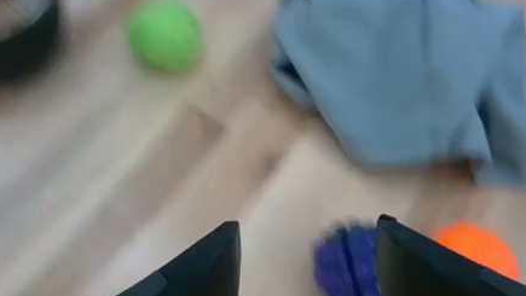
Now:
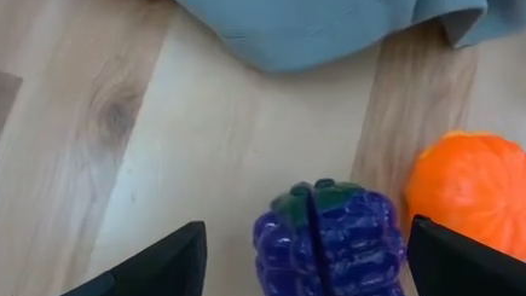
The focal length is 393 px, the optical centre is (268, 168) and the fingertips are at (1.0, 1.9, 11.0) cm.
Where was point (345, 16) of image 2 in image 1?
[409, 142]
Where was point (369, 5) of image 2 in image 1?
[423, 138]
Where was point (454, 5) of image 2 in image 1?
[469, 148]
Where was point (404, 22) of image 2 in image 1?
[441, 151]
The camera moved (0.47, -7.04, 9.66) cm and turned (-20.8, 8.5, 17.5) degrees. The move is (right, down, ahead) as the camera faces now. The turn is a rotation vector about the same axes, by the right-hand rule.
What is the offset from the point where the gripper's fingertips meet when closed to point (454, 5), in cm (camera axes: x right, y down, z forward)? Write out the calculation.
In image 1: (469, 148)
Lens distortion: small
With the camera's turn undone = (469, 148) rotated by (20.8, -8.5, -17.5) degrees = (381, -53)
Disparity in x = 381 - 454 = -73 px
Pixels from centre = 381 - 268 = 113 px
Depth = (focal length × move right - pixels from centre × move ahead) / disparity = (393 × 0.47 - 113 × 9.66) / (-73) = (184.71 - 1091.58) / (-73) = -906.87 / (-73) = 12.4 cm
Right of the camera = (x - centre x) × depth / focal length = (454 - 268) × 12.4 / 393 = 5.9 cm
Down from the camera = (y - centre y) × depth / focal length = (5 - 168) × 12.4 / 393 = -5.1 cm
From the fingertips = (right, down, depth) - fingertips = (5.9, -5.1, 12.4) - (1.0, 1.9, 11.0) = (4.9, -7.0, 1.4) cm
Between the fingers? no
